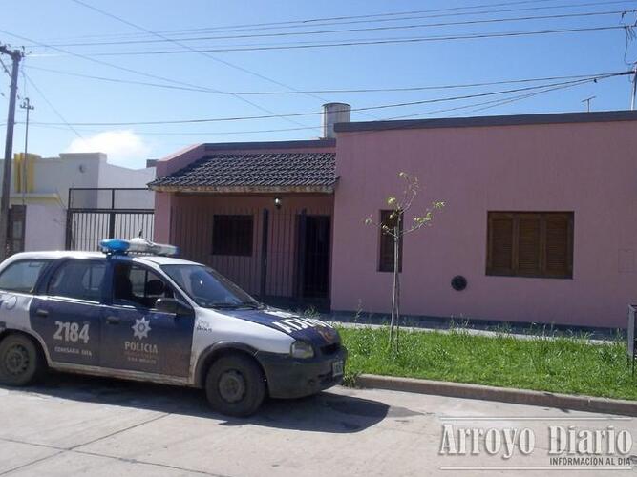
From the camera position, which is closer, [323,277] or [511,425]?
[511,425]

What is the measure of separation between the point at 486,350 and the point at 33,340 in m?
6.35

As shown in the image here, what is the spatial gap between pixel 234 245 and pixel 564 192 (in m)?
8.72

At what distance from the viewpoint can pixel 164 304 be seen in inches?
294

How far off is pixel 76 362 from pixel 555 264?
32.3 ft

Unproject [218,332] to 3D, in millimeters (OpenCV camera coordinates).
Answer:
(-1068, 1002, 7205)

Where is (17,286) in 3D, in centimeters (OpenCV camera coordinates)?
(-377, 60, 850)

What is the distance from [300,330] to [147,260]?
2.09m

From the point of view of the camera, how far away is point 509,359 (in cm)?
972

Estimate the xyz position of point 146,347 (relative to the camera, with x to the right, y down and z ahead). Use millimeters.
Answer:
(-1916, 1219, 7541)

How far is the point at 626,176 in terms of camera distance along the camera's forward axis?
1345cm

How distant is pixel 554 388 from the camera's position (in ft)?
26.9

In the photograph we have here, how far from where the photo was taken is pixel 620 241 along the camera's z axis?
13.4 meters

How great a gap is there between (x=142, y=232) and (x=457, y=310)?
942 centimetres

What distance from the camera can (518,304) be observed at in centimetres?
1403

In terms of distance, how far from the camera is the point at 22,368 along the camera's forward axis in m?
8.19

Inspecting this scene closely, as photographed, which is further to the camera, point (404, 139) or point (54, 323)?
point (404, 139)

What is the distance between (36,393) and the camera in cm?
803

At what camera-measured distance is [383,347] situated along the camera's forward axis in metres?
10.2

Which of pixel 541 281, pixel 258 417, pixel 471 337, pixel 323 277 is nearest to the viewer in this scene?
pixel 258 417

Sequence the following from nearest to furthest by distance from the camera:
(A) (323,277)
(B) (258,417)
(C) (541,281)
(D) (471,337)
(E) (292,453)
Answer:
(E) (292,453) → (B) (258,417) → (D) (471,337) → (C) (541,281) → (A) (323,277)

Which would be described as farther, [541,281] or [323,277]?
[323,277]

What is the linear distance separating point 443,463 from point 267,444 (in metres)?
1.61
